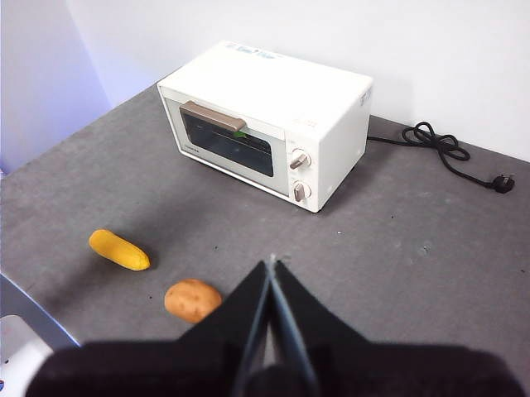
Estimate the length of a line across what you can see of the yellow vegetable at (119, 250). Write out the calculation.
Physical size ~ 4.0 cm
Edges: (113, 261), (125, 241)
Size in pixels = sqrt((125 - 113)**2 + (261 - 241)**2) = 23 px
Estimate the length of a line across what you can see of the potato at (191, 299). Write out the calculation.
Physical size ~ 6.0 cm
Edges: (183, 318), (201, 281)
Size in pixels = sqrt((201 - 183)**2 + (318 - 281)**2) = 41 px
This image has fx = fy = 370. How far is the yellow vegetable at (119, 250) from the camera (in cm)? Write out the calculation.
Depth = focal length * physical size / size in pixels = 370 * 4.0 / 23 = 64.3 cm
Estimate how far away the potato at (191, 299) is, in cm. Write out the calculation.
Depth = focal length * physical size / size in pixels = 370 * 6.0 / 41 = 54.1 cm
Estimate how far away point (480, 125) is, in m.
0.801
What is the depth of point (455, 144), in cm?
83.0
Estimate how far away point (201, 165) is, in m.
0.845
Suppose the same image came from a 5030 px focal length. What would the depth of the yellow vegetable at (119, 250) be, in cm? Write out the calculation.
Depth = focal length * physical size / size in pixels = 5030 * 4.0 / 23 = 874.8 cm
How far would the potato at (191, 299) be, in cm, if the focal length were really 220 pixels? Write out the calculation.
Depth = focal length * physical size / size in pixels = 220 * 6.0 / 41 = 32.2 cm
